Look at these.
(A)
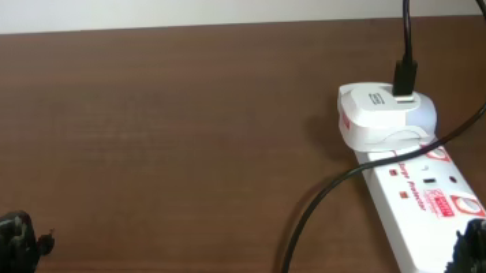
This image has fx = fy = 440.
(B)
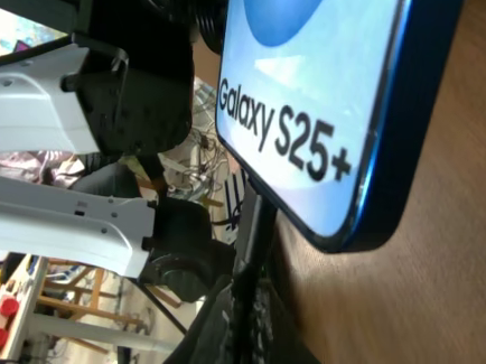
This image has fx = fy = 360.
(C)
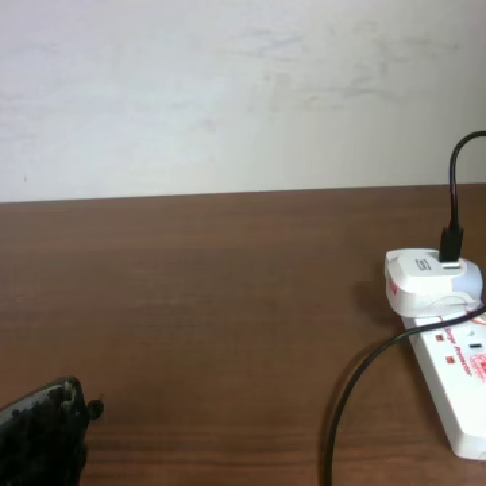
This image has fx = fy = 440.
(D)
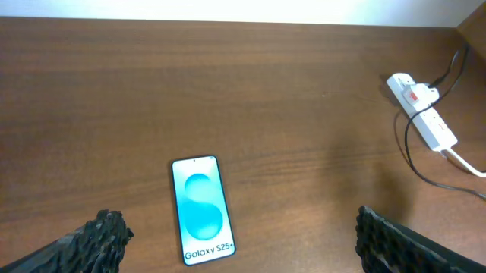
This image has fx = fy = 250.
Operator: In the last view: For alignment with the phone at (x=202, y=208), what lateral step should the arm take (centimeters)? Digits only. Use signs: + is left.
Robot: 6.1
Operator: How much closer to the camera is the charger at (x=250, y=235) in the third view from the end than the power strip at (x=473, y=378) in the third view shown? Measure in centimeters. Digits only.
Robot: 20.4
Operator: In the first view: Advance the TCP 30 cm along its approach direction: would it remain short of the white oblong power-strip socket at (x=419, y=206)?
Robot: No
